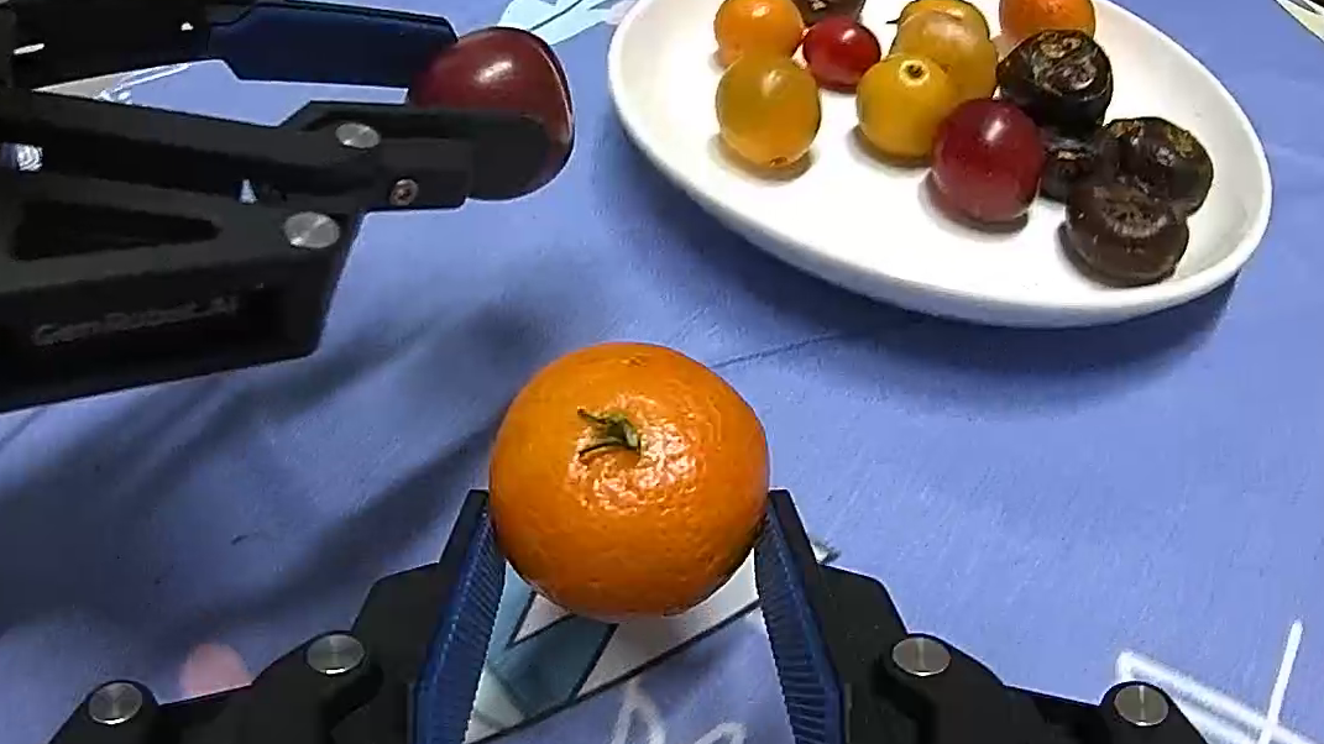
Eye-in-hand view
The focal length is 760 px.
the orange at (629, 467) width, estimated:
41 millimeters
